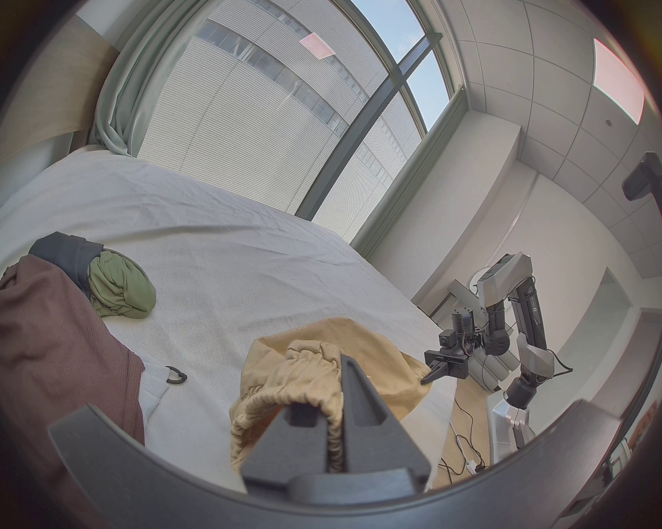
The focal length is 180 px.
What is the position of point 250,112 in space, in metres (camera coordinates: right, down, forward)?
(-0.504, -0.968, 0.855)

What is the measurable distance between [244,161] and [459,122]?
272.5cm

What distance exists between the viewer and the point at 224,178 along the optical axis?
1.03m

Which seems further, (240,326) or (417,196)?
(417,196)

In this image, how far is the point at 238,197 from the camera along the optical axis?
0.96 m

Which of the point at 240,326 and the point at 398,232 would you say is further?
the point at 398,232

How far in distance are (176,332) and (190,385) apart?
0.09 meters

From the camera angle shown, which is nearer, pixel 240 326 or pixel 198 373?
pixel 198 373

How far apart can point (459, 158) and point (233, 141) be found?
2.44m

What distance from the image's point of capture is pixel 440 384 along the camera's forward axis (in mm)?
480

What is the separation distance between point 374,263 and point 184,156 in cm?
218.4

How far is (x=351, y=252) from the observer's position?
4.565ft

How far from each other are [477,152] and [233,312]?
2805 millimetres

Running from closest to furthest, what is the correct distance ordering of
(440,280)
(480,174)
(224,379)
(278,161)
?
(224,379), (278,161), (480,174), (440,280)

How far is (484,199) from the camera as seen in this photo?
158.4cm

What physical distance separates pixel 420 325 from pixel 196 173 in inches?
62.85

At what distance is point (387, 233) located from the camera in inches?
86.61

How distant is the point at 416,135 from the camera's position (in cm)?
168.8

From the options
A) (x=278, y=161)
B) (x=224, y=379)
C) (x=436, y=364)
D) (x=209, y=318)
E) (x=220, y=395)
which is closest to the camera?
(x=220, y=395)

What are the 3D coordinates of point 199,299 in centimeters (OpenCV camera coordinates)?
(-24.1, 6.3, 28.2)

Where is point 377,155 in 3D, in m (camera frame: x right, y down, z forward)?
(0.469, -1.080, 1.565)

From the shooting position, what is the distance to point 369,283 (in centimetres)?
96.2

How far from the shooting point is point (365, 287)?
0.88 m
